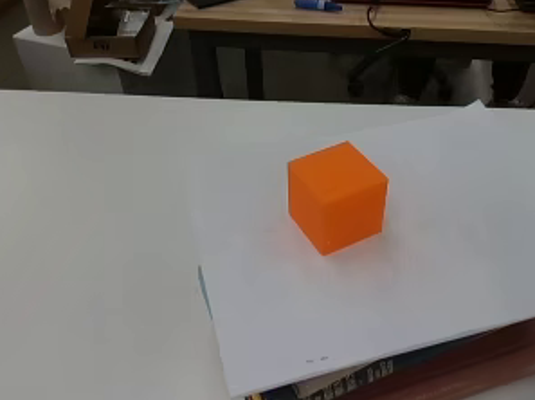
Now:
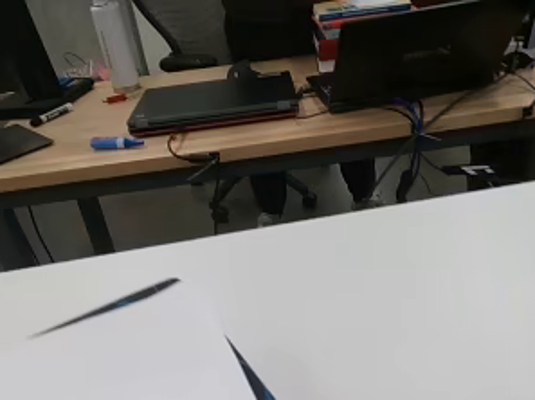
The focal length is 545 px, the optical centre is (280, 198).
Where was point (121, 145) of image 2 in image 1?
[322, 6]
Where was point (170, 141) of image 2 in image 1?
[369, 11]
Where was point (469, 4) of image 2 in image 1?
out of view
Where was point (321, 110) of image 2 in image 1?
[512, 7]
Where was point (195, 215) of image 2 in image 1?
[330, 84]
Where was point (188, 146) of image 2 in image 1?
[381, 19]
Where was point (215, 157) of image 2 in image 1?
[405, 34]
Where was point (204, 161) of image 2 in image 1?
[395, 36]
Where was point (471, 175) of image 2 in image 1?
out of view
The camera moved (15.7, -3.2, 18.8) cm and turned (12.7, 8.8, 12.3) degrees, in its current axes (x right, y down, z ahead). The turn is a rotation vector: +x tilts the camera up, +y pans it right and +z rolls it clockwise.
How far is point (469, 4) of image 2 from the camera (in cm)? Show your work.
Match in image 1: out of view, so can't triangulate
Estimated depth ≈ 95.9 cm
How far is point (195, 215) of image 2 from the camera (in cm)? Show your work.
Match in image 1: (330, 84)
Lens distortion: small
Corrected for the turn = (330, 84) rotated by (-12.7, -8.8, -12.3) degrees = (234, 207)
Shift in x = 234 − 195 = 39 px
Pixels from centre = 234 − 280 = -46 px
Depth = (focal length × move right − pixels from centre × move ahead) / shift = (545 × 15.7 − (-46) × 18.8) / 39 = (8556.5 − (-864.8)) / 39 = 9421.3 / 39 = 241.6 cm
